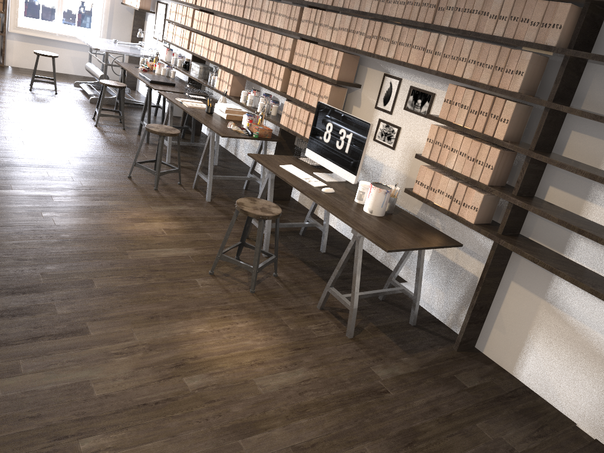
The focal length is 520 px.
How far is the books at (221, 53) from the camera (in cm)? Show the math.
Edges: (224, 44), (220, 64)
True span ≈ 23.6 cm
Span in pixels = √((224 - 220)² + (64 - 44)²) = 20 px
Depth = focal length × true span / span in pixels = 520 × 23.6 / 20 = 613.6 cm
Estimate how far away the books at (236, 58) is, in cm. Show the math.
Edges: (239, 49), (233, 70)
True span ≈ 23.0 cm
Span in pixels = √((239 - 233)² + (70 - 49)²) = 22 px
Depth = focal length × true span / span in pixels = 520 × 23.0 / 22 = 543.6 cm
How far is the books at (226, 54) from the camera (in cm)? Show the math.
Edges: (229, 45), (224, 66)
True span ≈ 23.9 cm
Span in pixels = √((229 - 224)² + (66 - 45)²) = 22 px
Depth = focal length × true span / span in pixels = 520 × 23.9 / 22 = 564.9 cm
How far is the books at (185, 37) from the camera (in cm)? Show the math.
Edges: (187, 30), (184, 48)
True span ≈ 24.0 cm
Span in pixels = √((187 - 184)² + (48 - 30)²) = 18 px
Depth = focal length × true span / span in pixels = 520 × 24.0 / 18 = 693.3 cm
